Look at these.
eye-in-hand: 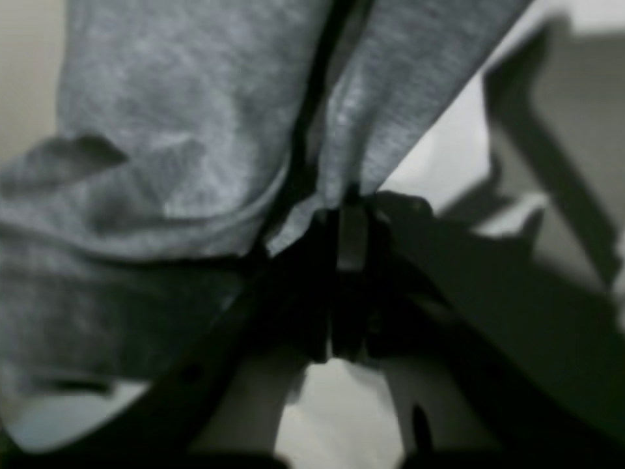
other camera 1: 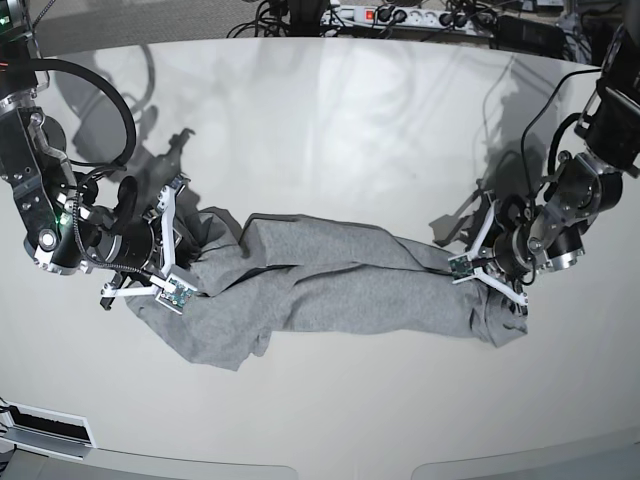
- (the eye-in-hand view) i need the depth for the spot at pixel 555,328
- approx. 4.4 inches
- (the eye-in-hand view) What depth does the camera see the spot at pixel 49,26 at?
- approx. 7.5 inches
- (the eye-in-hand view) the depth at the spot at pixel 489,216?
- approx. 4.2 inches
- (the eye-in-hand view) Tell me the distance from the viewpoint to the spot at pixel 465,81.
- approx. 3.7 inches
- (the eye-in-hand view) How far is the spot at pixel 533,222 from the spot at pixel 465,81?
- approx. 1.8 inches
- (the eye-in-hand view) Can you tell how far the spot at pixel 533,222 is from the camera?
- approx. 4.0 inches
